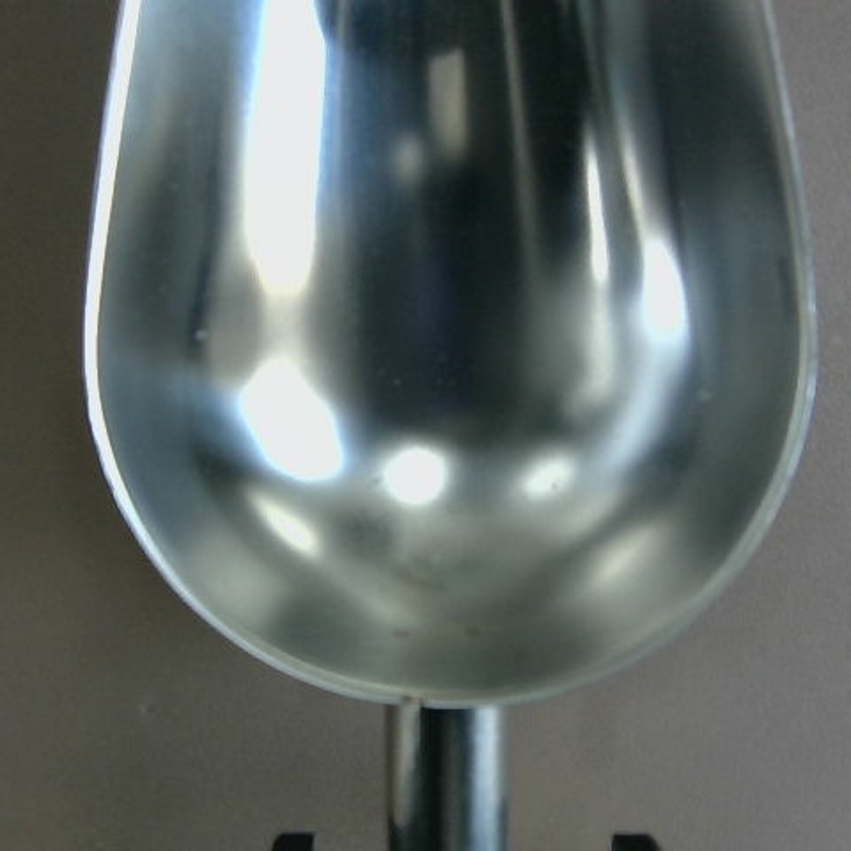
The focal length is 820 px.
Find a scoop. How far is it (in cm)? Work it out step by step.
Location: (451, 314)
Opposite edges: (93, 423), (805, 423)
Span in the image = 805 - 93 = 712 px
True span ≈ 11.4 cm
Distance = focal length * true span / span in the image = 820 * 11.4 / 712 = 13.1 cm
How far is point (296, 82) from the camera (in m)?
0.12
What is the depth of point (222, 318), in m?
0.13
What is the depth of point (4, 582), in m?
0.17
